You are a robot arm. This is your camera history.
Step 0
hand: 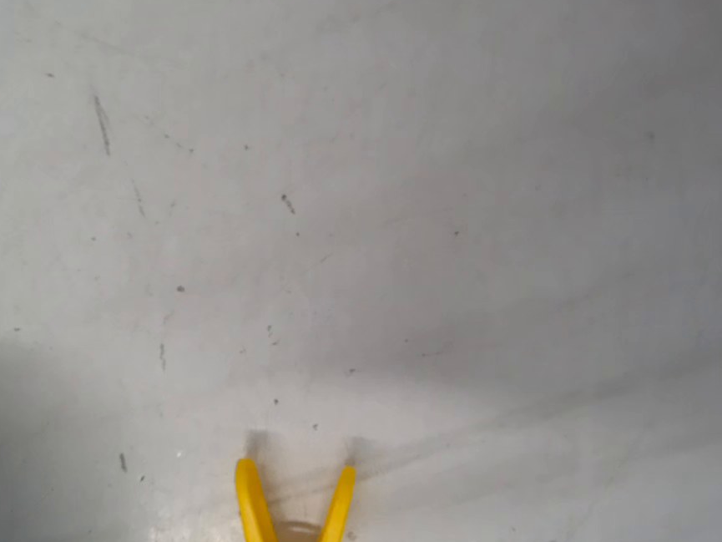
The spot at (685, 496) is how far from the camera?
14 centimetres.

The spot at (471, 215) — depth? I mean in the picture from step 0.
14 centimetres.

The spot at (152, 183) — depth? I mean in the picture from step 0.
14 centimetres.

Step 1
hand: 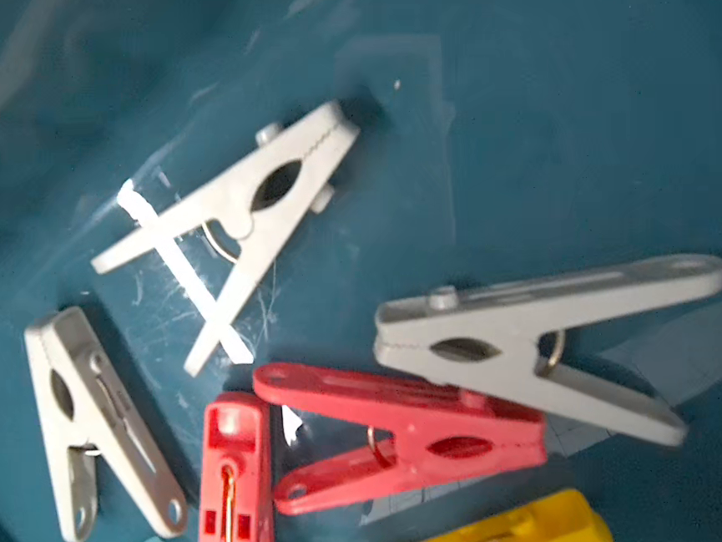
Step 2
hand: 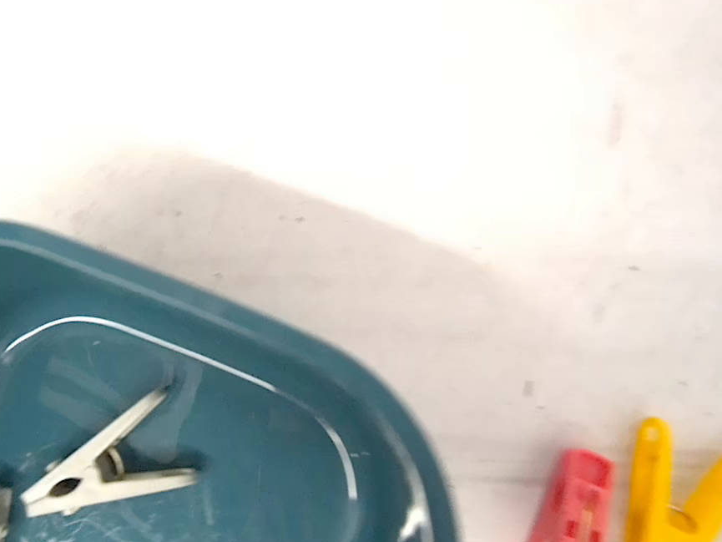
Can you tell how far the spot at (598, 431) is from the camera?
19 centimetres.

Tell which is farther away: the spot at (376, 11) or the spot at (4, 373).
The spot at (376, 11).

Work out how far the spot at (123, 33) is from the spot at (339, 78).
8 centimetres.

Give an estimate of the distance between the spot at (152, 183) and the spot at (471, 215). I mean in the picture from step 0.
8 centimetres.

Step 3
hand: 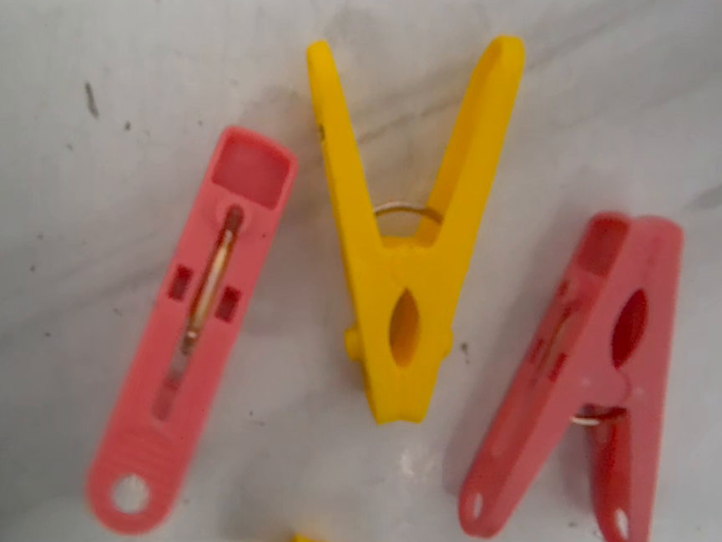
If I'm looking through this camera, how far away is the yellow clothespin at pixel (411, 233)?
10 centimetres.

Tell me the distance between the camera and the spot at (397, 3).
9 centimetres.

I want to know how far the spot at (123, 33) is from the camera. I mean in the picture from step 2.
19 centimetres.

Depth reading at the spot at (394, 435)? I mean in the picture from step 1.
11 centimetres.

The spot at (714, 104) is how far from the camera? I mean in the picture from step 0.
14 centimetres.

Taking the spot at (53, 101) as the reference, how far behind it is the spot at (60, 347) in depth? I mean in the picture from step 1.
3 centimetres.

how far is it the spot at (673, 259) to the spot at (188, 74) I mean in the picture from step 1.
9 centimetres.

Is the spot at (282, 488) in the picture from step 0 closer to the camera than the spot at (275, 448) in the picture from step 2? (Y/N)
Y.

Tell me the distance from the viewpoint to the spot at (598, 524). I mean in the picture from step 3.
11 centimetres.

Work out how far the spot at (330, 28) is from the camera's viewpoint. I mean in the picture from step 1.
10 centimetres.

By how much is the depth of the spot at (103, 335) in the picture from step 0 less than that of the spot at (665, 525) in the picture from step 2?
4 centimetres.

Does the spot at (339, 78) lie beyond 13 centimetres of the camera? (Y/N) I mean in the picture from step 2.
Y.

